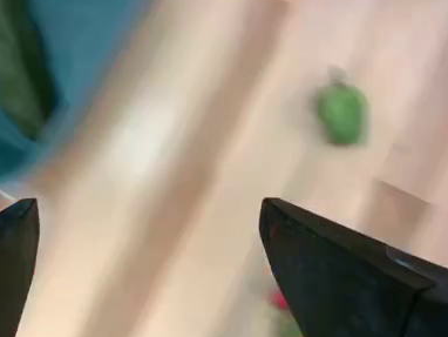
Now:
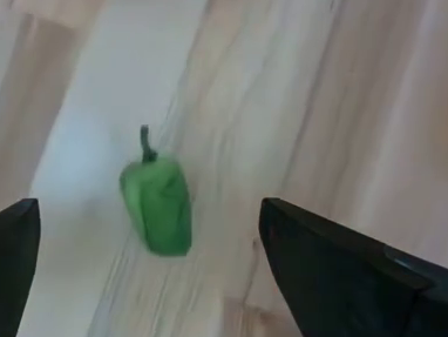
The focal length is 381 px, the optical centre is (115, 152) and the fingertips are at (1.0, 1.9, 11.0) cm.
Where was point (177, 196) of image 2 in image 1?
[355, 107]
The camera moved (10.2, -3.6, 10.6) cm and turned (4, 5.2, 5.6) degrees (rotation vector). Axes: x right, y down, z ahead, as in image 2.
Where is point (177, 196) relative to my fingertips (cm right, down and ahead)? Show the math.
In image 1: (355, 107)
Lens distortion: small
With the camera's turn undone = (355, 107) rotated by (-4, -5.2, -5.6) degrees = (304, 115)
Parallax in x = 304 - 177 = 127 px
Pixels from centre = 304 - 115 = 189 px
Depth = (focal length * move right - pixels from centre * move ahead) / parallax = (381 * 10.2 - 189 * 10.6) / 127 = (3886.2 - 2003.4) / 127 = 1882.8 / 127 = 14.8 cm
Right of the camera = (x - centre x) * depth / focal length = (177 - 115) * 14.8 / 381 = 2.4 cm
Down from the camera = (y - centre y) * depth / focal length = (196 - 152) * 14.8 / 381 = 1.7 cm
Offset = (right, down, depth) - fingertips = (2.4, 1.7, 14.8) - (1.0, 1.9, 11.0) = (1.4, -0.2, 3.8) cm
Is that point where the fingertips would close? no
